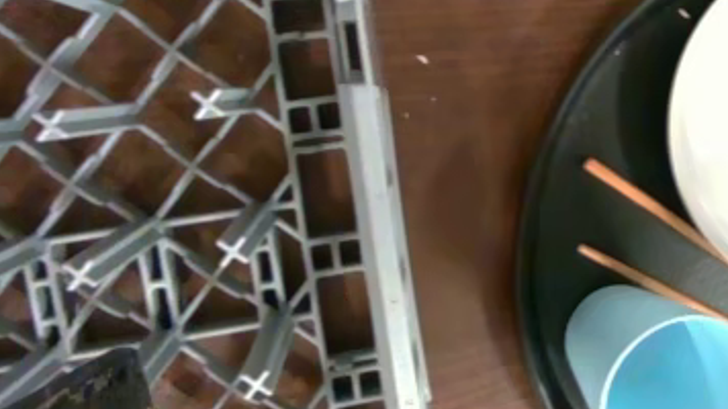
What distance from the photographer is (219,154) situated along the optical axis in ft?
1.099

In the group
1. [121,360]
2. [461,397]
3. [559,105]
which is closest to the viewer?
[121,360]

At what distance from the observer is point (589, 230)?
1.122 feet

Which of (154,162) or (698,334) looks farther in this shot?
(154,162)

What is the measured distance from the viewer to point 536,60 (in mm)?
333

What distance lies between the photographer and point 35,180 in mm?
339

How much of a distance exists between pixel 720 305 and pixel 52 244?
34.2 cm

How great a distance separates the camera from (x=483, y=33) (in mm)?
331

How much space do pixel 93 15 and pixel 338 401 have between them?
21.7 cm

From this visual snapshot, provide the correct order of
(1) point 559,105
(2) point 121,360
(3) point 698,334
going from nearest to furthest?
(2) point 121,360 → (3) point 698,334 → (1) point 559,105

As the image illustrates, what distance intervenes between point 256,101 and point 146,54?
55 millimetres

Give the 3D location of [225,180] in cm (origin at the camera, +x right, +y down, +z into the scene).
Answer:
(-6.5, -1.2, 33.6)

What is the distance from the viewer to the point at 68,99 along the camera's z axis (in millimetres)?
332

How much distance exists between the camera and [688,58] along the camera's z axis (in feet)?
1.015

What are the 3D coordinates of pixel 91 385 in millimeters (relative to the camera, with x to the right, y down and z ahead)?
(-33, 22, 91)

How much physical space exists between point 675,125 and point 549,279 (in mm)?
104

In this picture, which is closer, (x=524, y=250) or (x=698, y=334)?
(x=698, y=334)

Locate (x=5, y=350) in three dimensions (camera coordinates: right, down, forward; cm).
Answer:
(-16.5, 6.7, 35.0)

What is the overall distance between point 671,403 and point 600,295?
0.062 m

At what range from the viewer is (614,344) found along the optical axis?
0.279 m

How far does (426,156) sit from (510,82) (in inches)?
2.28

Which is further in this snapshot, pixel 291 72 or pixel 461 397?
pixel 461 397

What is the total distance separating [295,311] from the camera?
34.1cm
